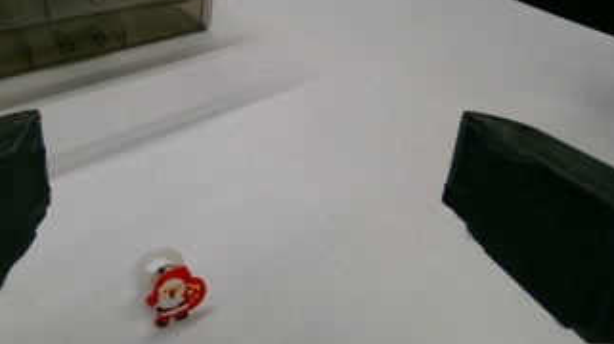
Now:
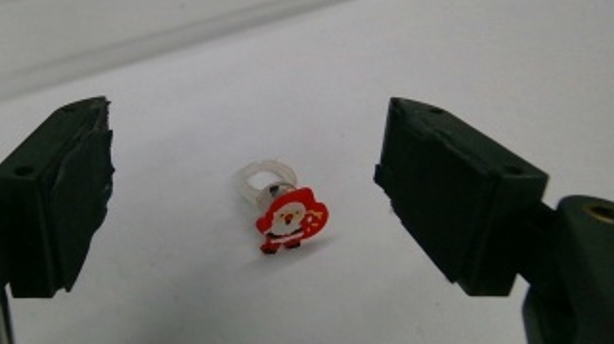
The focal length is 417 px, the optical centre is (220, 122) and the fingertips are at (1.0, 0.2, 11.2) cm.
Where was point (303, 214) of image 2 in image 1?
[184, 288]
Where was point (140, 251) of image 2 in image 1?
[52, 338]
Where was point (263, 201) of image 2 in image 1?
[153, 282]
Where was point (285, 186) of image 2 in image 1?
[171, 266]
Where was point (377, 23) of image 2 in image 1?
[256, 127]
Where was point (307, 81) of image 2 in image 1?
[196, 180]
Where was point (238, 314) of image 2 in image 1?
out of view
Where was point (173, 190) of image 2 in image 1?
[81, 282]
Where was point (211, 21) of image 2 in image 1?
[117, 137]
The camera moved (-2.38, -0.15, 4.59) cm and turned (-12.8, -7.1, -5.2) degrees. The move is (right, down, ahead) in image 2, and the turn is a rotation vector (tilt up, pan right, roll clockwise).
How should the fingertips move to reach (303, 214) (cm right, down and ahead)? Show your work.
In image 1: (184, 288)
Lens distortion: small
With the camera's turn undone = (184, 288) rotated by (12.8, 7.1, 5.2) degrees = (227, 186)
Parallax in x = 227 − 303 = -76 px
Pixels from centre = 227 − 220 = 7 px
Depth = (focal length × move right − pixels from centre × move ahead) / parallax = (417 × (-2.38) − 7 × 4.59) / (-76) = (-992.46 − 32.13) / (-76) = -1024.59 / (-76) = 13.5 cm
Right of the camera = (x − centre x) × depth / focal length = (303 − 220) × 13.5 / 417 = 2.7 cm
Down from the camera = (y − centre y) × depth / focal length = (214 − 122) × 13.5 / 417 = 3.0 cm
From the fingertips = (right, down, depth) − fingertips = (2.7, 3.0, 13.5) − (1.0, 0.2, 11.2) = (1.7, 2.8, 2.3) cm
If I closed now, would that point be between the fingertips? no
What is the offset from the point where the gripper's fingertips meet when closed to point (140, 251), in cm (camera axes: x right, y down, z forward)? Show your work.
In image 1: (52, 338)
Lens distortion: small
With the camera's turn undone = (52, 338) rotated by (12.8, 7.1, 5.2) degrees = (107, 213)
Parallax in y = 213 − 251 = -38 px
Pixels from centre = 213 − 122 = 91 px
Depth = (focal length × move down − pixels from centre × move ahead) / parallax = (417 × (-0.15) − 91 × 4.59) / (-38) = (-62.55 − 417.69) / (-38) = -480.24 / (-38) = 12.6 cm
Right of the camera = (x − centre x) × depth / focal length = (140 − 220) × 12.6 / 417 = -2.4 cm
Down from the camera = (y − centre y) × depth / focal length = (251 − 122) × 12.6 / 417 = 3.9 cm
From the fingertips = (right, down, depth) − fingertips = (-2.4, 3.9, 12.6) − (1.0, 0.2, 11.2) = (-3.4, 3.7, 1.4) cm
If I closed now, would that point be between the fingertips? no
